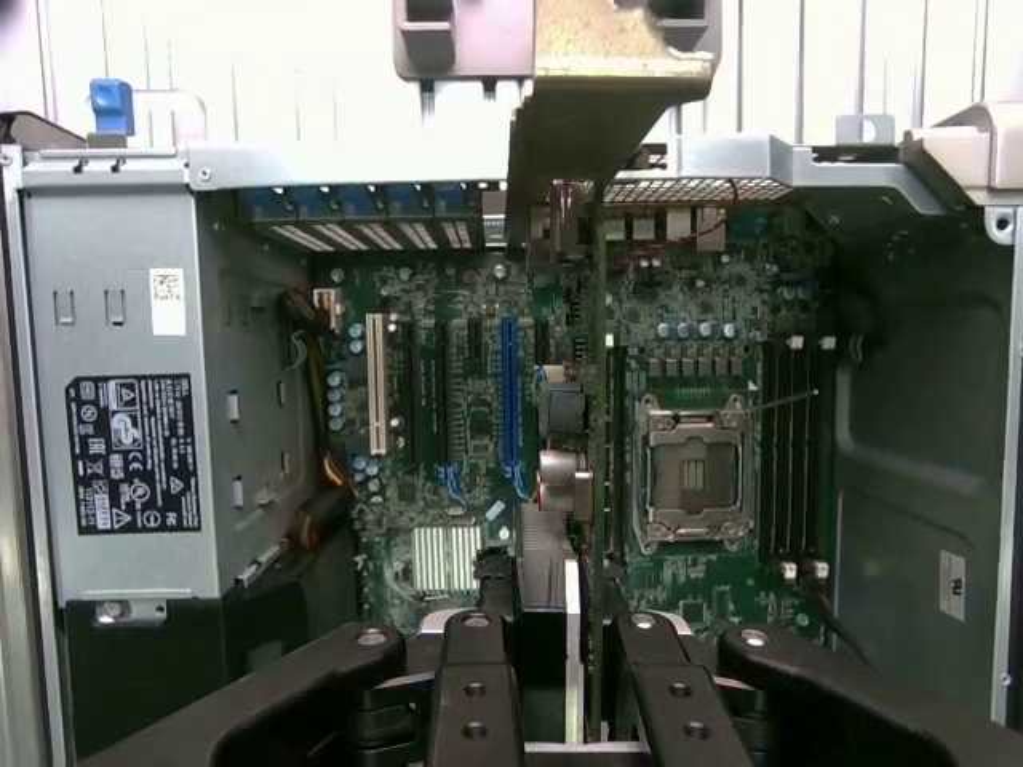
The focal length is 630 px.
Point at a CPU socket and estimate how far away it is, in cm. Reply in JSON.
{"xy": [691, 462], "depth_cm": 39.9}
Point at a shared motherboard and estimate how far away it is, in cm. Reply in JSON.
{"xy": [459, 352], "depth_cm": 39.3}
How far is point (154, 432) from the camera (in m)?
0.249
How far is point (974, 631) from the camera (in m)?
0.280
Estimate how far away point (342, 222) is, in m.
0.289
